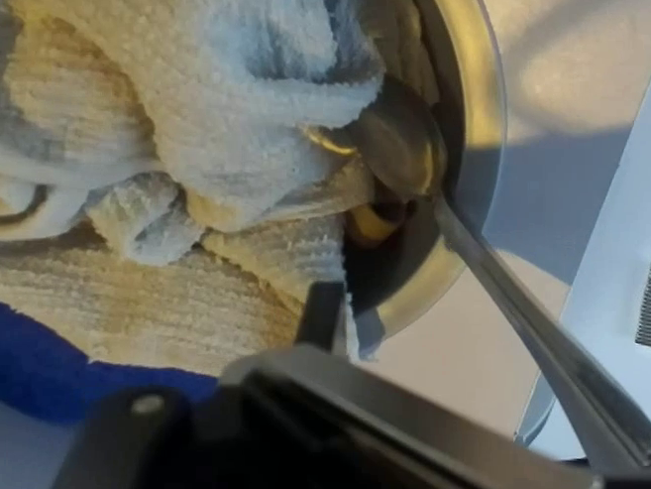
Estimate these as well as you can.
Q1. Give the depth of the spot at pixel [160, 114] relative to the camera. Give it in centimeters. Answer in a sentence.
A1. From the viewpoint of this photo, the spot at pixel [160, 114] is 18.0 cm away.

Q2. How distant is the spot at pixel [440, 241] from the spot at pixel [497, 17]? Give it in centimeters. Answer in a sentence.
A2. The spot at pixel [497, 17] and the spot at pixel [440, 241] sit about 6.7 cm from each other.

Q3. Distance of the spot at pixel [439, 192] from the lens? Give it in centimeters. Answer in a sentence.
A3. Looking through the camera, the spot at pixel [439, 192] is about 21.8 cm away.

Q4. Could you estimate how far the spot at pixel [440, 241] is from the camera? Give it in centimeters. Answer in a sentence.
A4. The distance from the camera to the spot at pixel [440, 241] is 21.5 cm.

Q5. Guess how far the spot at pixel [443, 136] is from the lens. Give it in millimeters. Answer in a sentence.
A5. Along the camera's viewing axis, the spot at pixel [443, 136] is 213 mm out.

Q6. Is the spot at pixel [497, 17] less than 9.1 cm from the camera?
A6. Nope

